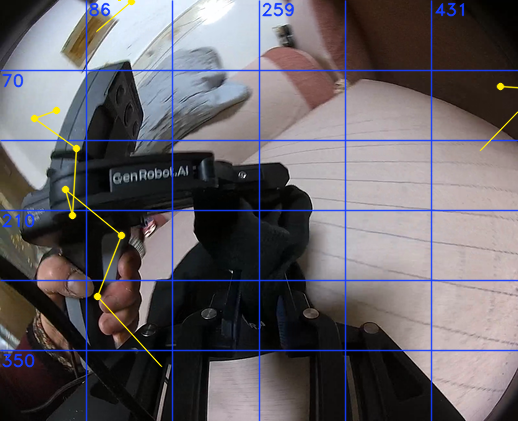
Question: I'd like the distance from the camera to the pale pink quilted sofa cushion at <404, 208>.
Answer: ~0.163 metres

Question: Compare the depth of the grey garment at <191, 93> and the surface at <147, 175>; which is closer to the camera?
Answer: The surface at <147, 175>

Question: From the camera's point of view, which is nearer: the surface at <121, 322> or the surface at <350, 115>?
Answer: The surface at <121, 322>

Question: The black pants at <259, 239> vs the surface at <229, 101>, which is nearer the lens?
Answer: The black pants at <259, 239>

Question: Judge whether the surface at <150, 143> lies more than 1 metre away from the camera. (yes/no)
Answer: No

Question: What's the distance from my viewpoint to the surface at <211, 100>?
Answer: ~0.440 metres

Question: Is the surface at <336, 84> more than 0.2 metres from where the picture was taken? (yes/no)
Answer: Yes

